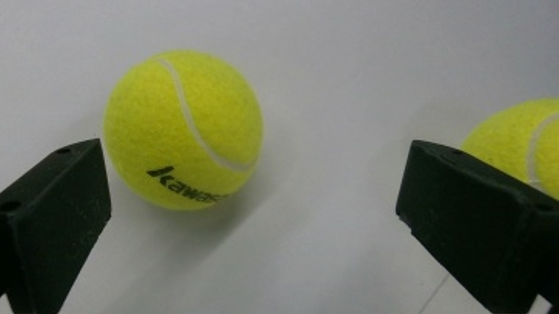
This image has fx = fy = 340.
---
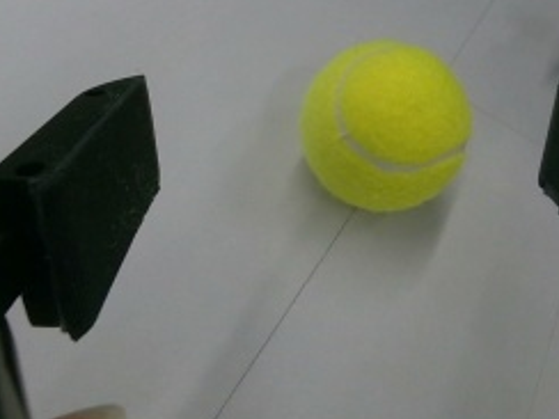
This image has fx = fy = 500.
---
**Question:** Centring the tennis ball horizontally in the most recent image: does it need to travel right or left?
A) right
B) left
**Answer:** B

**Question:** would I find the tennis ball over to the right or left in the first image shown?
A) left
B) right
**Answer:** A

